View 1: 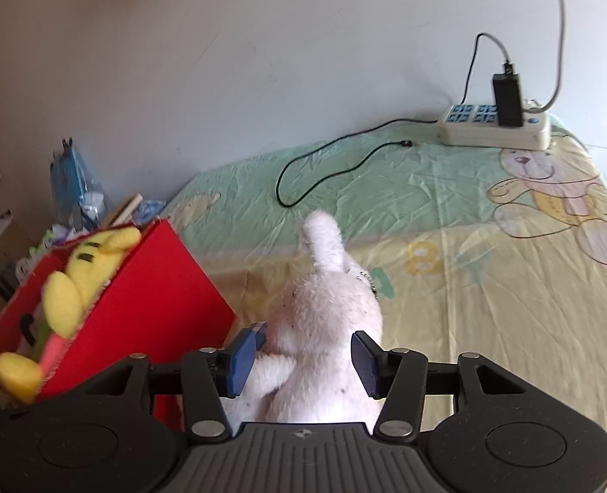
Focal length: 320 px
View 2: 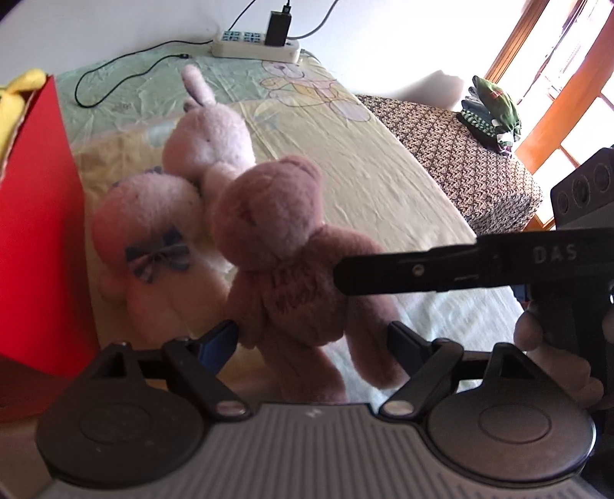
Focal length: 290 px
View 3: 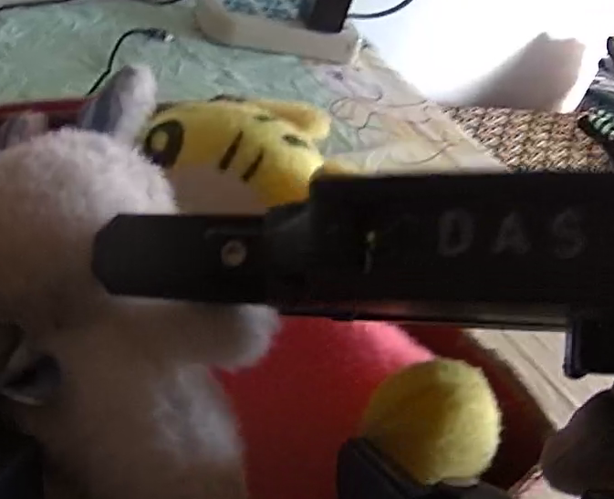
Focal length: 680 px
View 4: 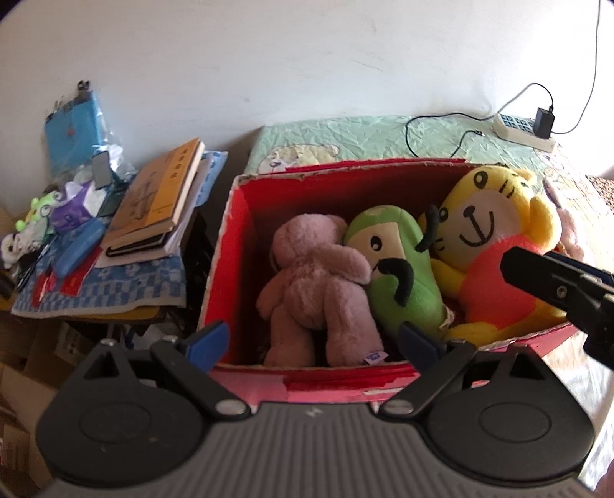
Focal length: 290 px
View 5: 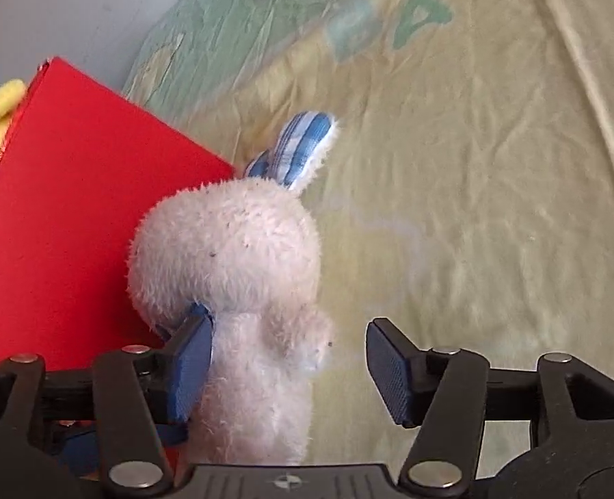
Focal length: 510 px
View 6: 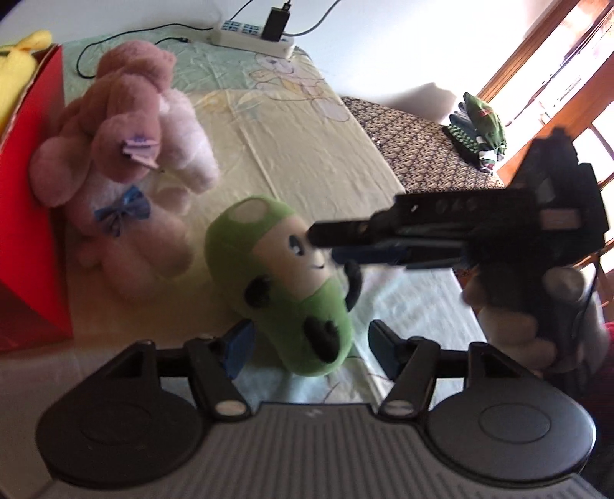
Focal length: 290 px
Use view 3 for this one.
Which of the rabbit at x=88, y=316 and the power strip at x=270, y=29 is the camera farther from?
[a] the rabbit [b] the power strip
b
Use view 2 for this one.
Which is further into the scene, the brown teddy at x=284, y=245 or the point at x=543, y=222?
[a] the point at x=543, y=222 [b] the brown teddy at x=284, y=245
a
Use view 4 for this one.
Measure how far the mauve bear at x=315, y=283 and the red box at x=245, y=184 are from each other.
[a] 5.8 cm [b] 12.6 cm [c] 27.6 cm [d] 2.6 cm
b
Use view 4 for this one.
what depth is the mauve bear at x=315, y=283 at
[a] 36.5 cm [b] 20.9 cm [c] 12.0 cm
b
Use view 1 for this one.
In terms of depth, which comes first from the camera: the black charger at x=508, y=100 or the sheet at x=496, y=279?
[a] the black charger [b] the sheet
b
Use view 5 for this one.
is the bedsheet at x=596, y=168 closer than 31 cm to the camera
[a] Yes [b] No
a
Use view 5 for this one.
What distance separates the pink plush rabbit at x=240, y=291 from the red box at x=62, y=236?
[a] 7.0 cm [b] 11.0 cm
b
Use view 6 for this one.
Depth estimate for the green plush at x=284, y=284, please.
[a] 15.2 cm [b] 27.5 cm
a
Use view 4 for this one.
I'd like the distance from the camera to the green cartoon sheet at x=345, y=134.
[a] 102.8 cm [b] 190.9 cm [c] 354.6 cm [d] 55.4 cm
d
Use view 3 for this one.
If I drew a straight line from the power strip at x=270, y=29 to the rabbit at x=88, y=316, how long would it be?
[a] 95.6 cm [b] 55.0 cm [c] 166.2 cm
b
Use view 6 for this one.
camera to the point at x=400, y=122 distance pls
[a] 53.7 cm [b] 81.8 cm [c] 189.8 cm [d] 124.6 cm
b
